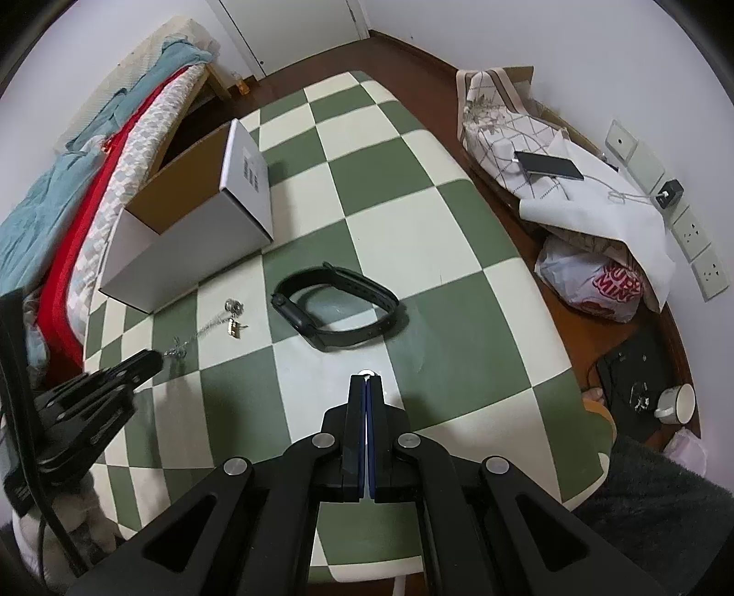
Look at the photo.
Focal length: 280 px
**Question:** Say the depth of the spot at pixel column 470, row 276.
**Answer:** Around 17.3 cm.

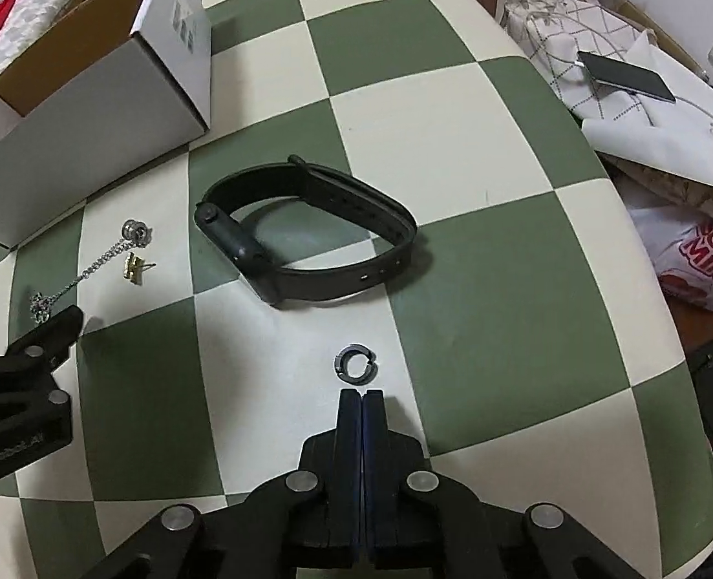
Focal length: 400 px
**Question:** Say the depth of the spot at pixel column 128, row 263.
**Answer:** Around 16.0 cm.

